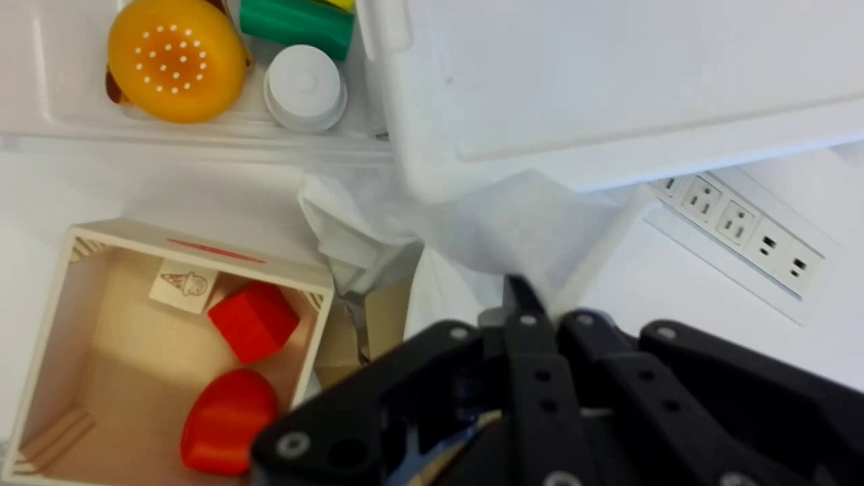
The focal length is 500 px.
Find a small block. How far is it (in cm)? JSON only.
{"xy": [183, 285], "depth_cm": 28.9}
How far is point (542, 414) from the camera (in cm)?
8.6
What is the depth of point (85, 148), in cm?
29.6
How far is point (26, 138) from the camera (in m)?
0.29
